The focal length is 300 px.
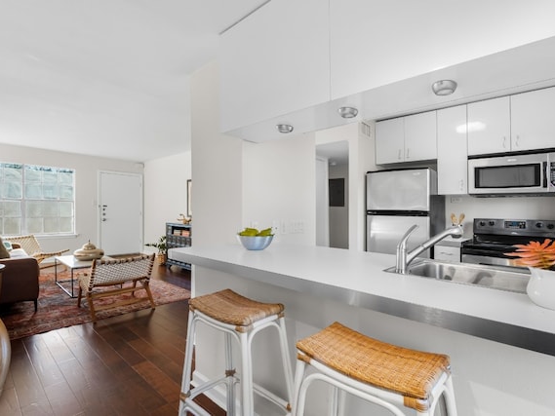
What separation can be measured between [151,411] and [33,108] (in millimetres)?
3554

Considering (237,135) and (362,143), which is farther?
(362,143)

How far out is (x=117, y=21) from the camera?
1822 millimetres

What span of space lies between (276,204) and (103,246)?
604 cm

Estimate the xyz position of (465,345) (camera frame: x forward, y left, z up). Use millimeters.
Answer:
(934, -578, -423)

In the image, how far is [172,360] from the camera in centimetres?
235

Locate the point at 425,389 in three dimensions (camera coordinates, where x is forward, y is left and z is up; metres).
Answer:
(0.70, -0.34, -0.42)

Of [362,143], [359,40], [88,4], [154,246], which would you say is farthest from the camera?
[154,246]

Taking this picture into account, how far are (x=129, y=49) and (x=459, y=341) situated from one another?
2.51 metres

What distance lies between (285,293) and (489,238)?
2.84m

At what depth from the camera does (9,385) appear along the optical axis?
2030 millimetres

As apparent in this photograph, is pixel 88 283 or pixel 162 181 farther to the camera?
pixel 162 181

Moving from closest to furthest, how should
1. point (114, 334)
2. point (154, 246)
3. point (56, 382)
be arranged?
point (56, 382) < point (114, 334) < point (154, 246)

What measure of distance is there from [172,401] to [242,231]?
112cm

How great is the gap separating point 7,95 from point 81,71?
129cm

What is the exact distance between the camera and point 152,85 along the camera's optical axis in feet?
9.12

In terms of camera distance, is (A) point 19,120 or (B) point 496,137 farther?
(A) point 19,120

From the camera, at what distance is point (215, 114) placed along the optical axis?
7.15 ft

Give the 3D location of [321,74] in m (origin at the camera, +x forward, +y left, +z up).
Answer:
(1.38, -0.20, 0.61)

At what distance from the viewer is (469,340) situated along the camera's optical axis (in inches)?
36.5

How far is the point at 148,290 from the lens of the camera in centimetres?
358

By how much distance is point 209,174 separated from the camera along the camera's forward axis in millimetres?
2237

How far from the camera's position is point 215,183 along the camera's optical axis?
7.15 feet
